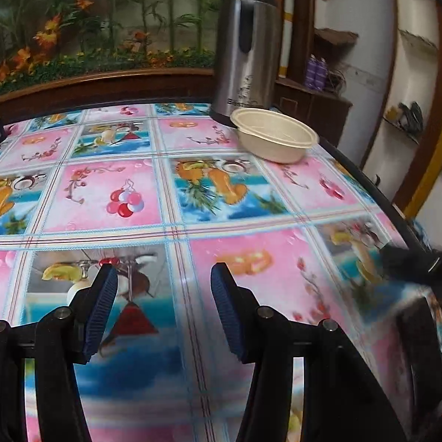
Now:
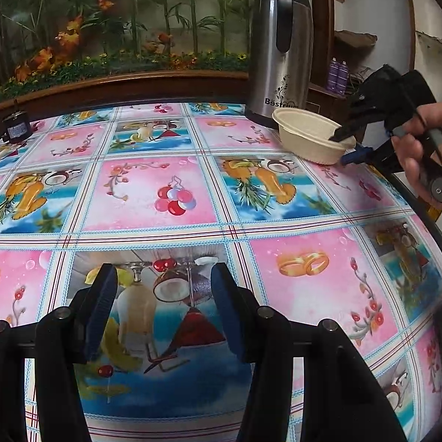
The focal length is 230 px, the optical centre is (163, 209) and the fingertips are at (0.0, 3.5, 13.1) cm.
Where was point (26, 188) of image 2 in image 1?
out of view
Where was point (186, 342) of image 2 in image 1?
[123, 333]
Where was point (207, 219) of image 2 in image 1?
[152, 221]
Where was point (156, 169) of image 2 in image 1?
[113, 172]
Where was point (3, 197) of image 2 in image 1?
out of view
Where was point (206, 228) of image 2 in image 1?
[150, 228]
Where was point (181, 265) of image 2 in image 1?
[123, 264]
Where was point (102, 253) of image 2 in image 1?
[57, 252]
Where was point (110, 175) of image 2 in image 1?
[71, 179]
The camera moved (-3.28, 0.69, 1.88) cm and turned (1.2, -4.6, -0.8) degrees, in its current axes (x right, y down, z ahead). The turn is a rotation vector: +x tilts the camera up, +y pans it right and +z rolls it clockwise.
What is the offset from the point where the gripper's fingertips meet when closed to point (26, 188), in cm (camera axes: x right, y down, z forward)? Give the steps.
In image 1: out of view, so can't triangulate
Depth ~ 26.2 cm
Right of the camera ~ -17.8 cm
Down from the camera ~ -2.7 cm
From the fingertips = (right, down, depth) - fingertips = (-17.8, -2.7, 26.2) - (0.0, 3.5, 13.1) = (-17.8, -6.2, 13.1) cm
Is that point where the fingertips would close? no
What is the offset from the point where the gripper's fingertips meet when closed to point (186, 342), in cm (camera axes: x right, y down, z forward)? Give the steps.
In image 1: (123, 333)
Lens distortion: too large to triangulate
Depth ~ 12.6 cm
Right of the camera ~ 1.5 cm
Down from the camera ~ 8.4 cm
From the fingertips = (right, down, depth) - fingertips = (1.5, 8.4, 12.6) - (0.0, 3.5, 13.1) = (1.5, 4.9, -0.5) cm
Is that point where the fingertips would close? no
